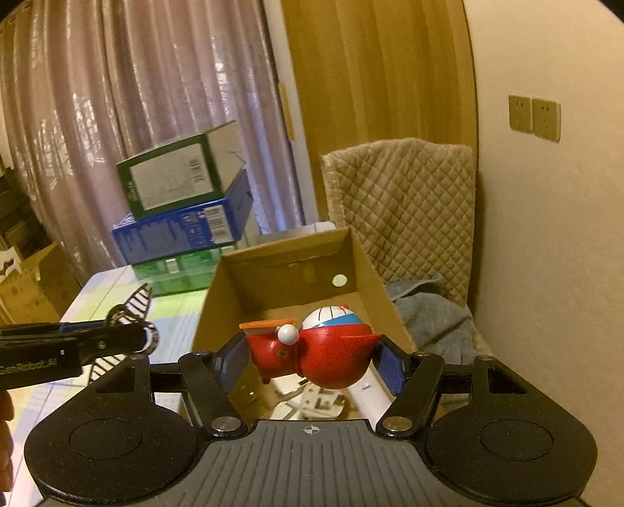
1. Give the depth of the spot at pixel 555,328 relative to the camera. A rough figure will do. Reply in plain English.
53 centimetres or so.
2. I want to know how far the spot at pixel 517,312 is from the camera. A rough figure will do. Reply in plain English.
Depth: 69 centimetres.
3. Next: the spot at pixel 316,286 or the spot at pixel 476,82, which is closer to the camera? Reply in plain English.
Going with the spot at pixel 316,286.
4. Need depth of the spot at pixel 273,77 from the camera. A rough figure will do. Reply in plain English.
Approximately 120 centimetres.
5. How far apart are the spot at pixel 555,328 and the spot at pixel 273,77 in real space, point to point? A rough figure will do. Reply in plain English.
150 centimetres
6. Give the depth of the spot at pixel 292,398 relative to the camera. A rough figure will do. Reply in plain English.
Its depth is about 35 centimetres.
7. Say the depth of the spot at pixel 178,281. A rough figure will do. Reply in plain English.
I'd say 59 centimetres.
